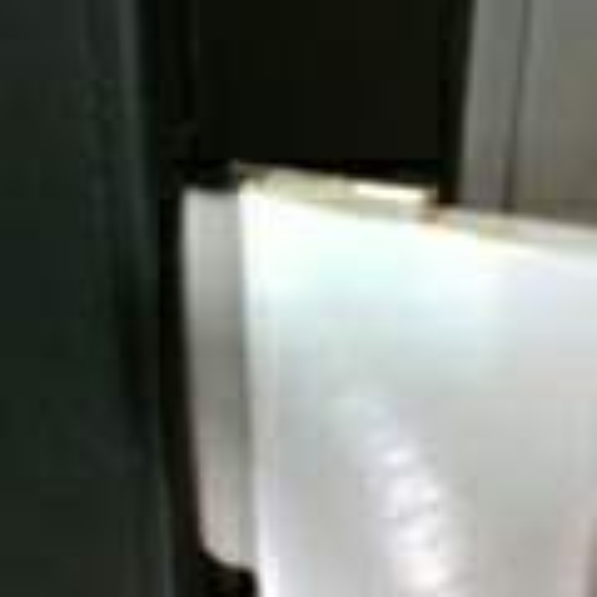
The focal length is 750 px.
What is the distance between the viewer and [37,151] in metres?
0.080

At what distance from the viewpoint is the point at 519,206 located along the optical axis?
4.05 inches

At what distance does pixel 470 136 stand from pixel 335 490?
0.164ft

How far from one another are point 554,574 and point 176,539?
46 millimetres

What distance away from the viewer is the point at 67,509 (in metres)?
0.103

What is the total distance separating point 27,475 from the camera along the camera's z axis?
0.111 m

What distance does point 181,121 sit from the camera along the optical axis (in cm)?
6.9

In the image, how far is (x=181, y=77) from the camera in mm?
67

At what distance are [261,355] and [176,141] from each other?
2.1 cm

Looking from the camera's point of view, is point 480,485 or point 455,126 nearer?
point 480,485

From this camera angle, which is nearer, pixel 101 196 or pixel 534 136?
pixel 101 196

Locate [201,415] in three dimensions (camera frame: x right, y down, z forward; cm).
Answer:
(-1.3, 1.0, 7.8)

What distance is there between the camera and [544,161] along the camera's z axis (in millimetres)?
104

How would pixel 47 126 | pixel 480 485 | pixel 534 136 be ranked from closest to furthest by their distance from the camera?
pixel 480 485
pixel 47 126
pixel 534 136

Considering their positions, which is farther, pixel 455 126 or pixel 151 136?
pixel 455 126

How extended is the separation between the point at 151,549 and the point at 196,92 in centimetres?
5.1

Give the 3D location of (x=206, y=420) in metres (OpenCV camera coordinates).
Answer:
(-0.012, 0.010, 0.078)

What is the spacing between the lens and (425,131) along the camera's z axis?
8.8 cm

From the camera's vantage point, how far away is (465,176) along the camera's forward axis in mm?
95

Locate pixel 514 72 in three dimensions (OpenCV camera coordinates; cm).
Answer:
(2.4, -3.1, 9.5)

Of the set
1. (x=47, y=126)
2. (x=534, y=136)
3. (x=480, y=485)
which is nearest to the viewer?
(x=480, y=485)

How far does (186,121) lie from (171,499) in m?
0.040

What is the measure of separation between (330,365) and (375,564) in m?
0.018
